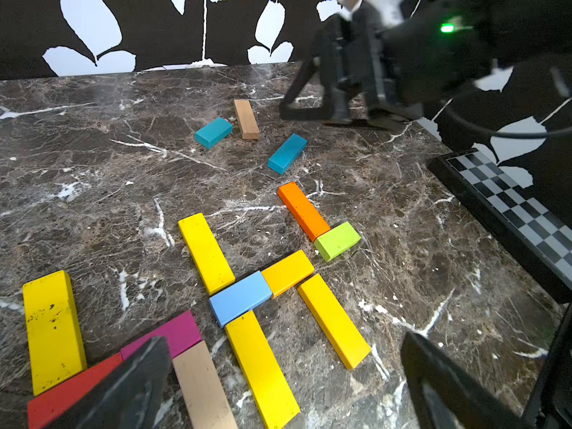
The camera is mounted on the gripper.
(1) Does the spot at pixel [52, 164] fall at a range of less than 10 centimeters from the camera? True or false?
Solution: false
